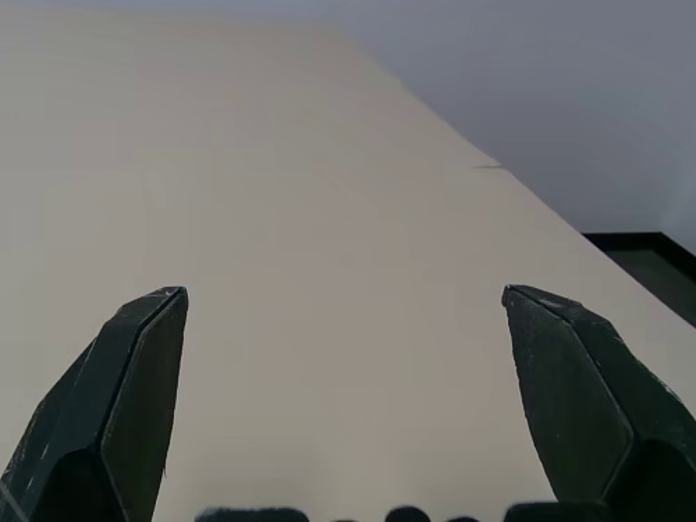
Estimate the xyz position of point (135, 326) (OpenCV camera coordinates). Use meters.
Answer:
(-0.038, 0.012, 0.094)

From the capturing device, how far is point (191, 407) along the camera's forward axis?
215 mm

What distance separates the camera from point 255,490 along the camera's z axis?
189 mm

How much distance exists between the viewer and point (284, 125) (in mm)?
507

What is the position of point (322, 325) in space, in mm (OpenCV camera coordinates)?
(-13, 32, 272)

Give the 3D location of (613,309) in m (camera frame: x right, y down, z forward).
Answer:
(0.153, 0.029, 0.328)

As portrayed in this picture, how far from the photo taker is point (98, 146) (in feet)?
1.34

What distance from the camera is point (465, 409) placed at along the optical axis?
0.785ft

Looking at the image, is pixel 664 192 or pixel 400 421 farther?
pixel 664 192

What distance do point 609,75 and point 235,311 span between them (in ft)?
4.12

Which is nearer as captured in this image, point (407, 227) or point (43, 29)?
point (407, 227)

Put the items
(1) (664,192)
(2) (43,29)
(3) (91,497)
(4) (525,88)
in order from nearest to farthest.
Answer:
(3) (91,497) < (2) (43,29) < (4) (525,88) < (1) (664,192)

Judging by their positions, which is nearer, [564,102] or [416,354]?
[416,354]

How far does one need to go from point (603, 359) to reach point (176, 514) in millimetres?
148

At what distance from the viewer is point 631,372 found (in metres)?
0.09

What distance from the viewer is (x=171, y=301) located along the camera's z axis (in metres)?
0.11

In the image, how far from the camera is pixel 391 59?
1.06 m

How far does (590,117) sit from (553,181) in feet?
0.55

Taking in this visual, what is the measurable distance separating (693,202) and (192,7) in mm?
1478

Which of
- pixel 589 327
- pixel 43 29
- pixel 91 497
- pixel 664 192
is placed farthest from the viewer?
pixel 664 192

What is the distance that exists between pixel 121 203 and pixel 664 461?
330 mm

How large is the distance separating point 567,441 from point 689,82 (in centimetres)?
153.7

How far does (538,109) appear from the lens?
125.0 cm
